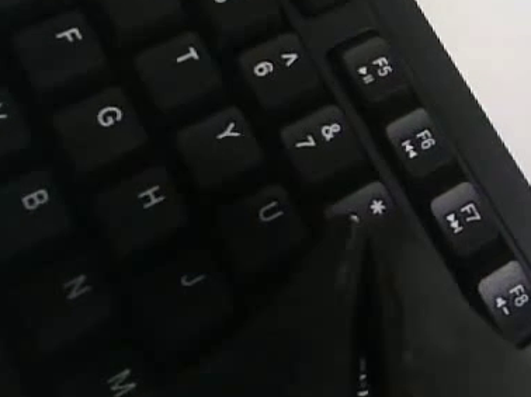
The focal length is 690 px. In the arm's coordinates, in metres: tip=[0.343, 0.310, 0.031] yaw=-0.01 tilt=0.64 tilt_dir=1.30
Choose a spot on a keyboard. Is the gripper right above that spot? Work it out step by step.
Keyboard: pixel (177, 63)
Where the gripper would land: (342, 301)
Offset right in the picture ≈ -0.036 m
Offset up in the picture ≈ 0.048 m
Picture right, in the arm's axes = (cos(yaw), sin(yaw)) = (cos(-0.01), sin(-0.01)) = (1.000, -0.010)
Picture up, in the arm's axes = (-sin(yaw), cos(yaw)) = (0.010, 1.000)
Move = offset right × picture right + offset up × picture up = -0.036 × (1.000, -0.010) + 0.048 × (0.010, 1.000) = (-0.036, 0.048) m
Target = tip + move = (0.343, 0.310) + (-0.036, 0.048) = (0.307, 0.358) m
Length of the move = √((-0.036)² + 0.048²) = 0.060 m
Lined up (within 0.02 m)? 0.060 ≥ 0.02, so no
